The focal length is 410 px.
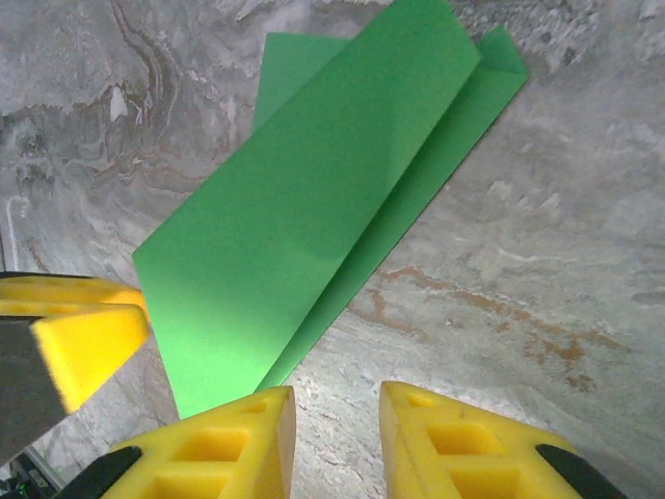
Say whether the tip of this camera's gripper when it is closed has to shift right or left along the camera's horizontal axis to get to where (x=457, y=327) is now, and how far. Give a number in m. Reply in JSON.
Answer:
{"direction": "right", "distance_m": 0.032}

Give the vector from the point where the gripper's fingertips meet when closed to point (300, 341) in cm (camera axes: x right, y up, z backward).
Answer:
(-1.3, 0.3, -4.9)

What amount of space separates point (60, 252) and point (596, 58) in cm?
35.2

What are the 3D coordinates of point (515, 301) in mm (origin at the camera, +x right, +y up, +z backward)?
(44, -13, -97)

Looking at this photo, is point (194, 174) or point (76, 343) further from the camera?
point (194, 174)

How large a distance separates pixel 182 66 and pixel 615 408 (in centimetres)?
19.5

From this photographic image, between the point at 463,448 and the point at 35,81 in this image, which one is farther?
the point at 35,81

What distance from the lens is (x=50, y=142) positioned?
30.2 cm

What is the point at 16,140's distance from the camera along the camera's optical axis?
0.36 metres

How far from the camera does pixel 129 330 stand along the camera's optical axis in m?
0.16

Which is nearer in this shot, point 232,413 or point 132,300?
point 232,413

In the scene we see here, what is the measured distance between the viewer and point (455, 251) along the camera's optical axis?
0.346 feet

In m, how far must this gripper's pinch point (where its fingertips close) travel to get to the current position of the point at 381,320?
0.04

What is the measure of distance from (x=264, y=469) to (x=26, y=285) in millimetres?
169

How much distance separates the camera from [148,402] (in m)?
0.23

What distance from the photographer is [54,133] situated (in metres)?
0.29

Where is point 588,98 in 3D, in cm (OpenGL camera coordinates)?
(5.3, 3.2, -8.4)

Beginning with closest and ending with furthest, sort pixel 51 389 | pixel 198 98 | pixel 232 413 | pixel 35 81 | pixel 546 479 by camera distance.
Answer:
pixel 546 479
pixel 232 413
pixel 51 389
pixel 198 98
pixel 35 81

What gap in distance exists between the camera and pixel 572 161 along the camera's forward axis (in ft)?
0.28

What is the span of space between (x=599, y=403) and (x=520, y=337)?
2.0 cm

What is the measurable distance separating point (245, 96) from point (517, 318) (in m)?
0.12

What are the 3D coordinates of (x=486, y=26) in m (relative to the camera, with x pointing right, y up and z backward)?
(0.036, 0.053, -0.095)

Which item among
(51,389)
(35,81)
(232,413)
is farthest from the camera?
(35,81)

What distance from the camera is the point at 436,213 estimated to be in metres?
0.11

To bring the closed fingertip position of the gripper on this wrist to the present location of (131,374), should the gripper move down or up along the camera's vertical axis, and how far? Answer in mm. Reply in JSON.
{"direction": "down", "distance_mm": 41}

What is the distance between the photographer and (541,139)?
0.09 meters

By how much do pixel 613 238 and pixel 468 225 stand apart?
31 millimetres
